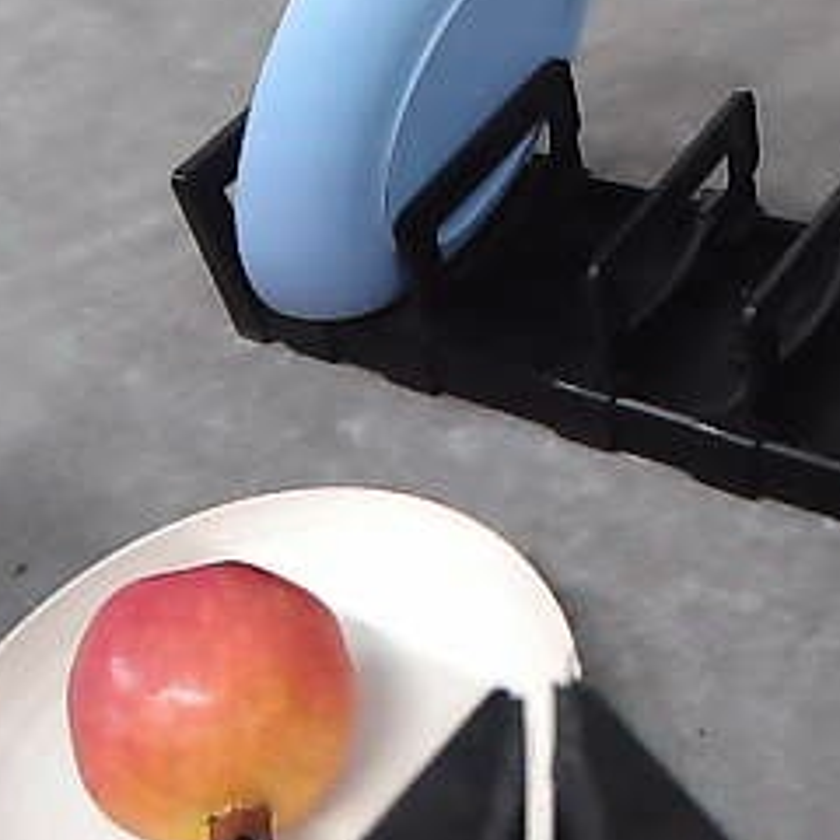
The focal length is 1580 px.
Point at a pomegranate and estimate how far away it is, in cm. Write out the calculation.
Position in the image: (211, 677)
Endpoints: (73, 660), (345, 751)
Apparent size = √((345 − 73)² + (751 − 660)²) = 287 px
Actual size ≈ 7.7 cm
Distance = focal length × actual size ÷ apparent size = 1580 × 7.7 ÷ 287 = 42.4 cm
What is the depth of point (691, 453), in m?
0.516
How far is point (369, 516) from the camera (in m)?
0.509
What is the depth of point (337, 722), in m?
0.433
